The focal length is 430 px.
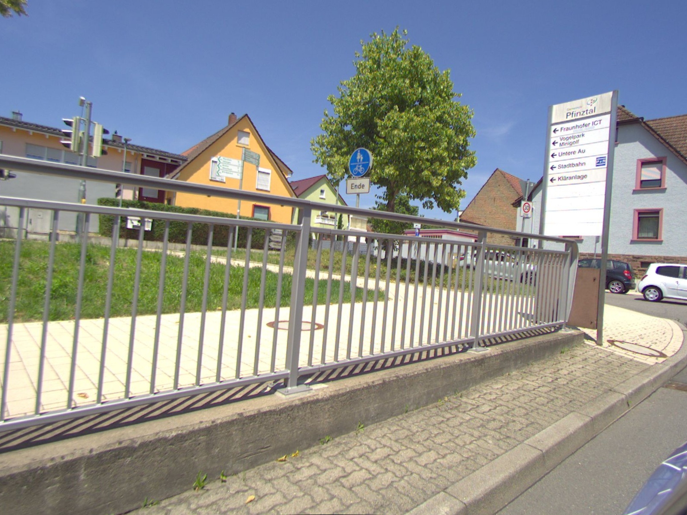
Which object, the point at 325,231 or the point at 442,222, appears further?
the point at 442,222

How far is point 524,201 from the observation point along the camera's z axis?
632 inches

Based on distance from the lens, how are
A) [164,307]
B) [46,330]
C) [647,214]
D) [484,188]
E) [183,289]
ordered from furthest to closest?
1. [484,188]
2. [647,214]
3. [183,289]
4. [164,307]
5. [46,330]

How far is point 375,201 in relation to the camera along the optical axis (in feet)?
48.3

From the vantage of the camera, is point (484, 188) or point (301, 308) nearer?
point (301, 308)

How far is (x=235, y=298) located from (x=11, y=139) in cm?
2646

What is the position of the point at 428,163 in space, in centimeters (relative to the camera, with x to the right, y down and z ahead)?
(251, -267, 1265)

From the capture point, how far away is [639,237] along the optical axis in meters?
24.5

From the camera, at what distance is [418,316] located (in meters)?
6.77

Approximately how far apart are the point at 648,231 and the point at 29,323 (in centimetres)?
2895

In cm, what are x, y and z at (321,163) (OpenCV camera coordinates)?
(-83, -338, 1585)

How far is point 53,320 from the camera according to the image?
493 cm

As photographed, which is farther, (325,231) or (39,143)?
(39,143)

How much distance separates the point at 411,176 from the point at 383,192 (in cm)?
183

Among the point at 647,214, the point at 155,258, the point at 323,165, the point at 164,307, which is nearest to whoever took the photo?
the point at 164,307

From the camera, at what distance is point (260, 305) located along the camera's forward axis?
6969mm

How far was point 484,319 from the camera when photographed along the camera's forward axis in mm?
6659

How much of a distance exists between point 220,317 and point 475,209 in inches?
1615

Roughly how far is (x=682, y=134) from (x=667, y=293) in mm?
15326

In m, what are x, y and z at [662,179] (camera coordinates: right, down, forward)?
(20.36, -4.81, 27.64)

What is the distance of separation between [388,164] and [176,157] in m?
21.6

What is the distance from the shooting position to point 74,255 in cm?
749

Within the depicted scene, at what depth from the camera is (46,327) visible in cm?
452
